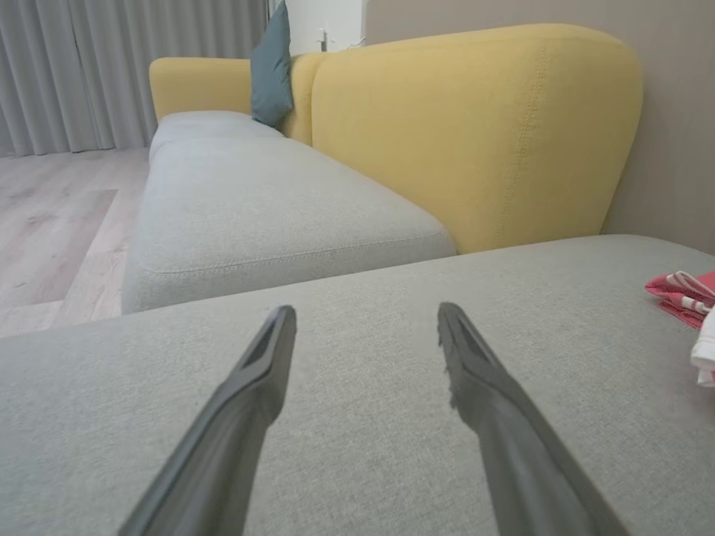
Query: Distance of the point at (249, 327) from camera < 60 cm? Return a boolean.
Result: True
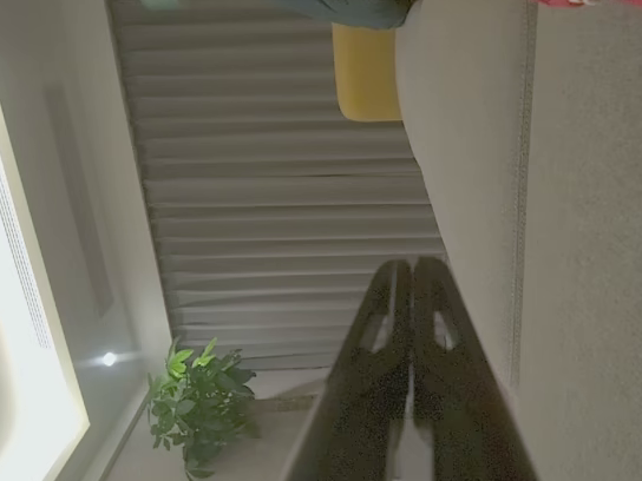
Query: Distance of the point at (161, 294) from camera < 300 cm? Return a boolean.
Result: False
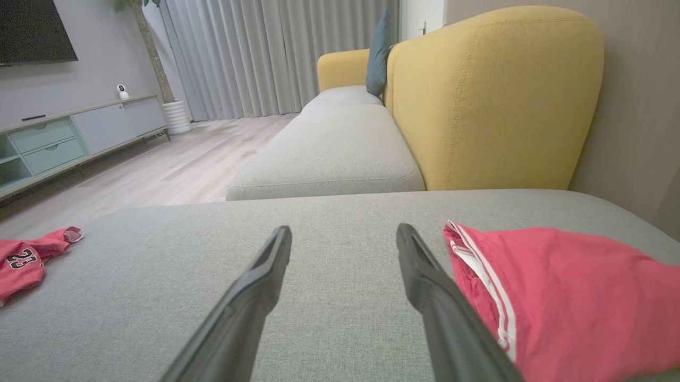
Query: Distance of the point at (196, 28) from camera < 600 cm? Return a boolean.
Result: True
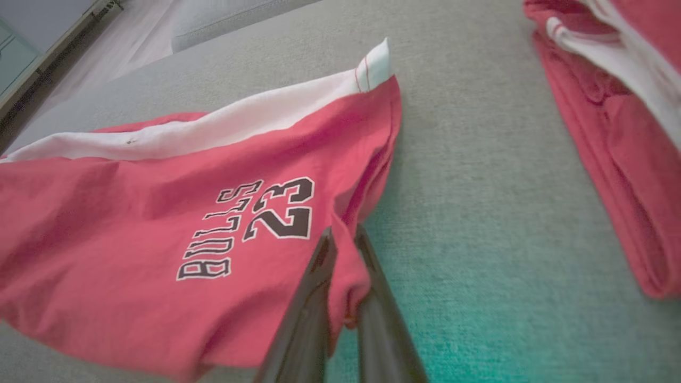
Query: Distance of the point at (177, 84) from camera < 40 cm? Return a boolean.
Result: True
